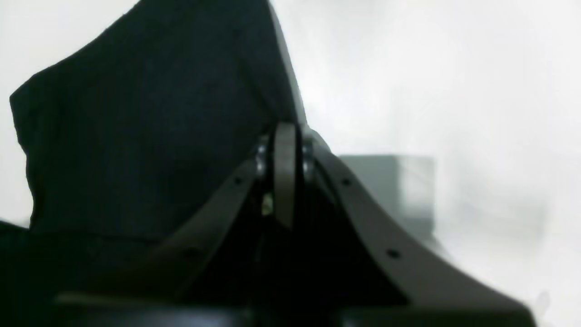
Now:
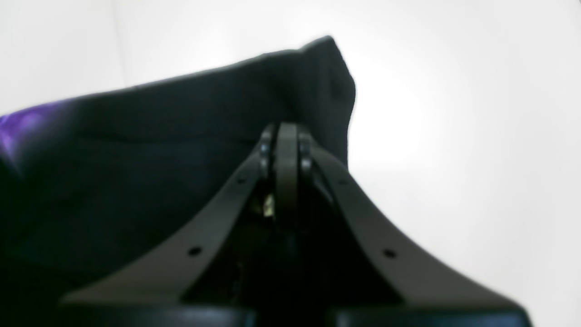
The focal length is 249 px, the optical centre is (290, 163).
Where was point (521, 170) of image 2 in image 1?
out of view
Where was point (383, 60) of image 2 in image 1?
out of view
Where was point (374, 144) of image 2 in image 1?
out of view
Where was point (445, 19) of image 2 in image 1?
out of view
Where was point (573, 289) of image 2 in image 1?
out of view
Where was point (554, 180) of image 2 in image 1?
out of view
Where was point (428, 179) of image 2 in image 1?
out of view
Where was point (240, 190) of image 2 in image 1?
on the gripper
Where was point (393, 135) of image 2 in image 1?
out of view
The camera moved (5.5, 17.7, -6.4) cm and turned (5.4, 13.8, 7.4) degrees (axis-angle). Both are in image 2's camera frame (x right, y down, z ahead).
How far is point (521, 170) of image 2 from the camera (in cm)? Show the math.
Match in image 1: out of view, so can't triangulate
Depth ≈ 20.0 cm
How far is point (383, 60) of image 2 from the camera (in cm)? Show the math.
Match in image 1: out of view, so can't triangulate
Depth ≈ 19.9 cm
